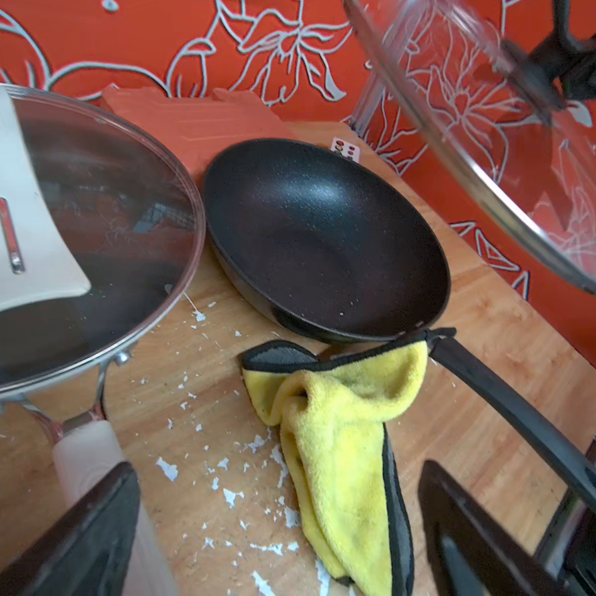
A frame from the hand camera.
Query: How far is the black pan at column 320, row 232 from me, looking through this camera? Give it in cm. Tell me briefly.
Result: Roughly 50.3 cm from the viewpoint.
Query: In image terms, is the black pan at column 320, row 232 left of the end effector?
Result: No.
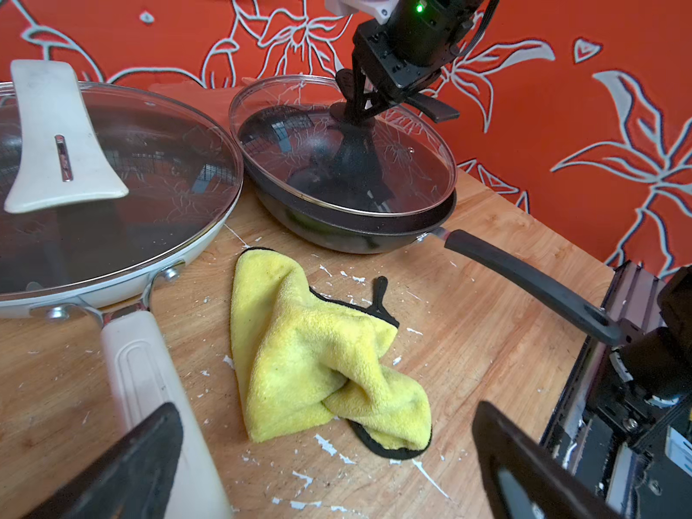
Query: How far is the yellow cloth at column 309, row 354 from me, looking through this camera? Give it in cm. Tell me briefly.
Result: Roughly 21.8 cm from the viewpoint.
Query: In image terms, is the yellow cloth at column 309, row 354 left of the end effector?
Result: Yes.
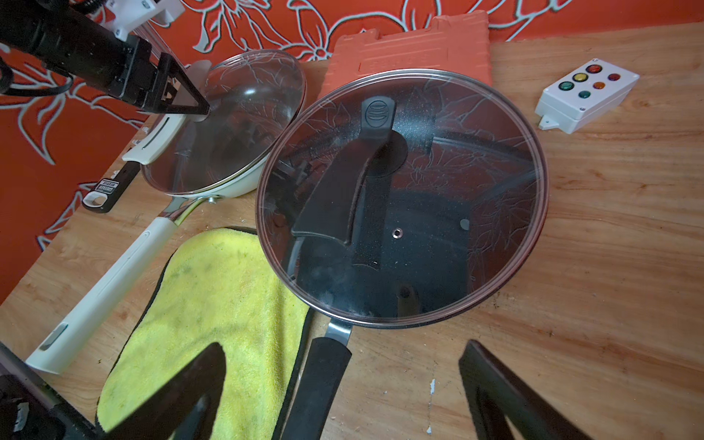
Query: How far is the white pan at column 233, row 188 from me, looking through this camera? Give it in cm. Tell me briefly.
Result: Roughly 36.8 cm from the viewpoint.
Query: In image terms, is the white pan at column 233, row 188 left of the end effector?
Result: Yes.
